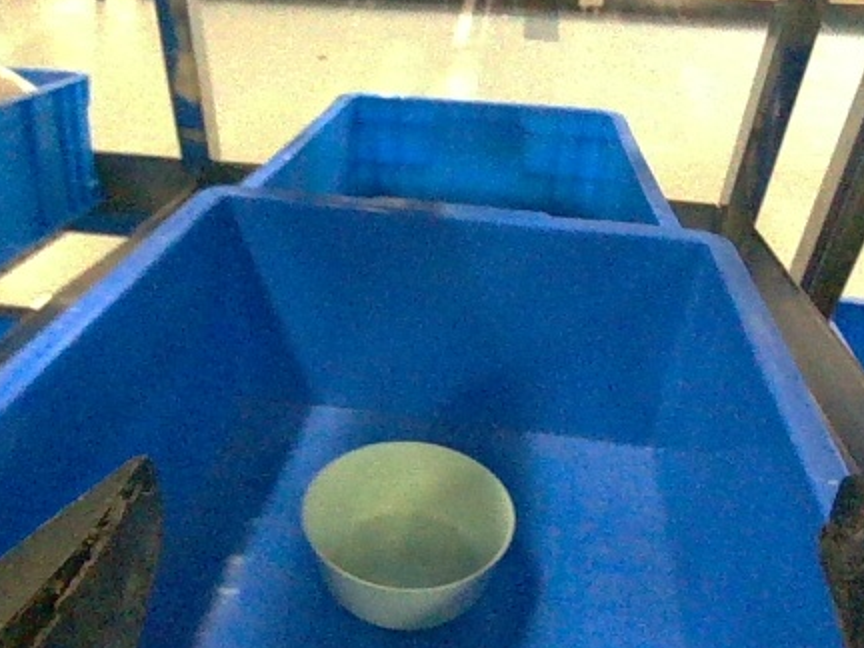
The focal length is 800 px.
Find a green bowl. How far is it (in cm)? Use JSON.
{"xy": [409, 533], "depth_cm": 49.9}
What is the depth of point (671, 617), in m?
0.459
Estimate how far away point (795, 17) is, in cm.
80.3
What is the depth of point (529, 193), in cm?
95.0
